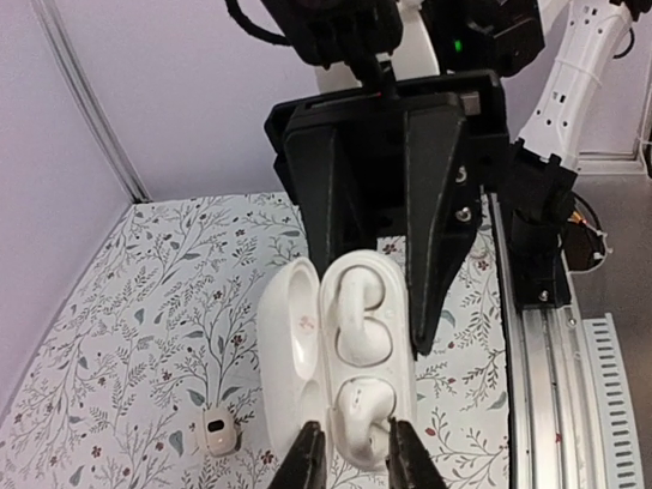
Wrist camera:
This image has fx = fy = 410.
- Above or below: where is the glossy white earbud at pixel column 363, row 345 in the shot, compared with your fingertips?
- above
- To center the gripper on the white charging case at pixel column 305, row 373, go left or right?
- left
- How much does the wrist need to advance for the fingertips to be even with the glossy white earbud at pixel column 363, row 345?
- 1.8cm
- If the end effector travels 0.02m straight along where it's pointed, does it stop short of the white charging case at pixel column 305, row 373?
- no
